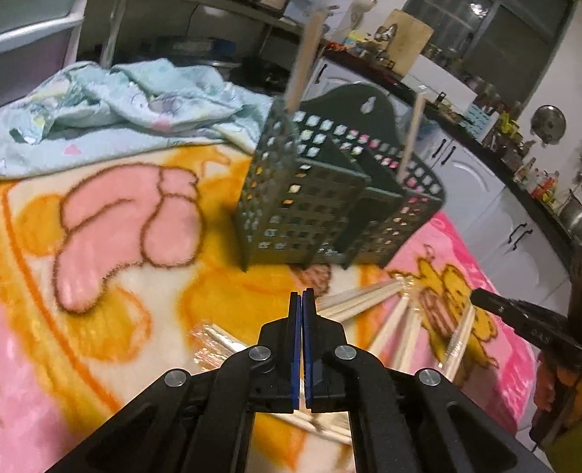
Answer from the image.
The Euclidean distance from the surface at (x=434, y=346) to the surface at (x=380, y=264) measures 0.11 m.
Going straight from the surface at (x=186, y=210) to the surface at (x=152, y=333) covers 0.12 m.
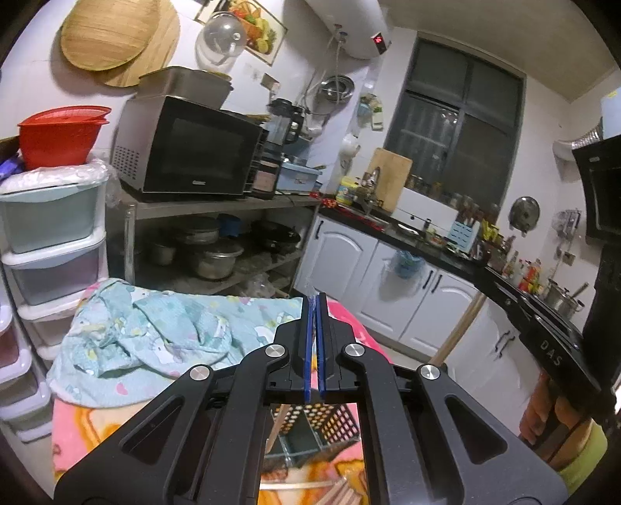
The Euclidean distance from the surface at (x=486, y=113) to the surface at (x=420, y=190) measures 1.03 m.
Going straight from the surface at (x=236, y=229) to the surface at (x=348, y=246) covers 0.70 m.
